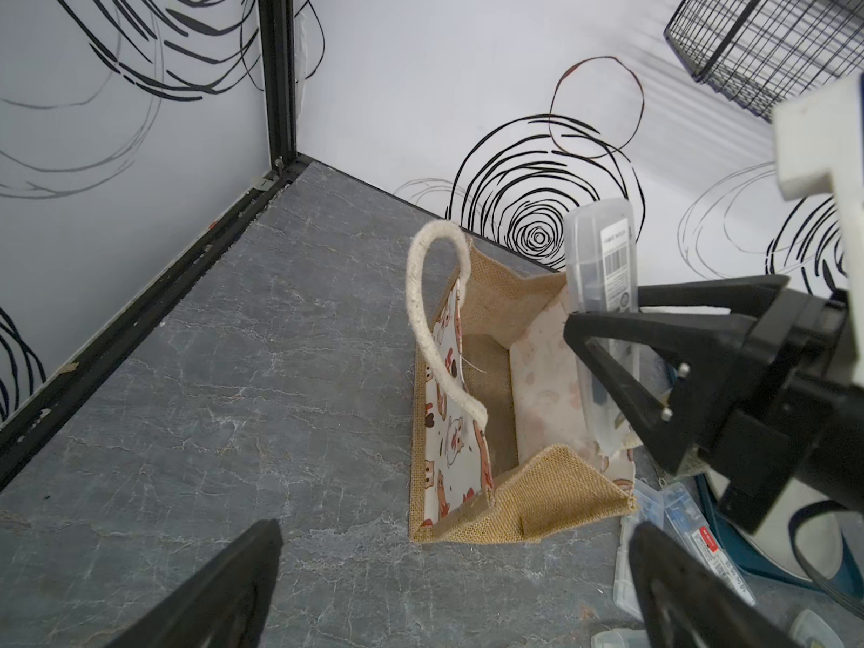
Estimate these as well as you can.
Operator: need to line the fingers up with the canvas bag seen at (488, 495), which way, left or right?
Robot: Right.
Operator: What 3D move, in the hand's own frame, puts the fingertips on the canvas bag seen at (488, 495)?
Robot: Right: 2.1 cm, down: 10.1 cm, forward: 9.4 cm.
